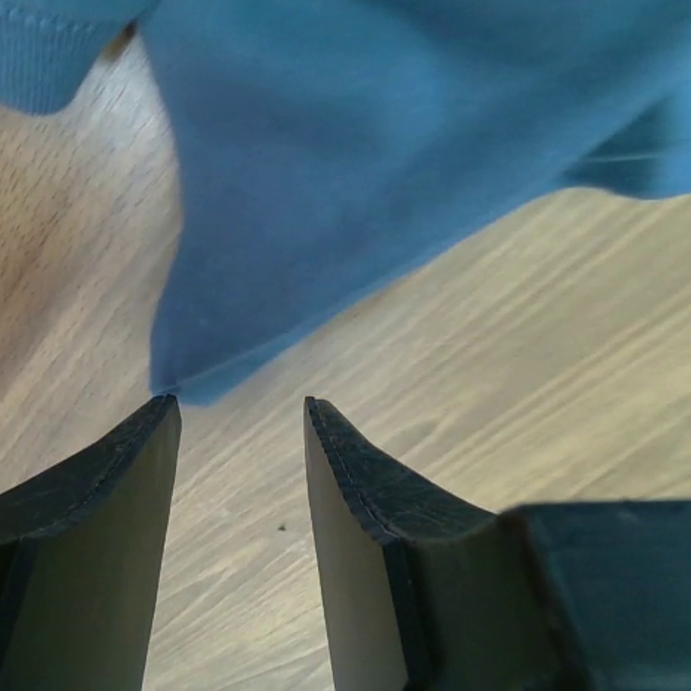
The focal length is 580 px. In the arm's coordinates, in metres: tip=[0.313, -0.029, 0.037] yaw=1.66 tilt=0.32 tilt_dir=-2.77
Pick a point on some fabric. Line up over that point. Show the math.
Fabric: at (358, 122)
Where the gripper would land: (247, 369)
Gap right in the image: about 0.024 m
Gap up in the image: about 0.071 m
Image right, in the arm's axes = (cos(yaw), sin(yaw)) = (cos(1.66), sin(1.66)) = (-0.089, 0.996)
Image up, in the arm's axes = (-sin(yaw), cos(yaw)) = (-0.996, -0.089)
Move = gap right * image right + gap up * image up = 0.024 * (-0.089, 0.996) + 0.071 * (-0.996, -0.089) = (-0.073, 0.018) m
New position = tip + move = (0.313, -0.029) + (-0.073, 0.018) = (0.240, -0.011) m
Length of the move = sqrt((-0.073)^2 + 0.018^2) = 0.075 m
Lined up before the move (within 0.02 m)? 0.075 >= 0.02, so no
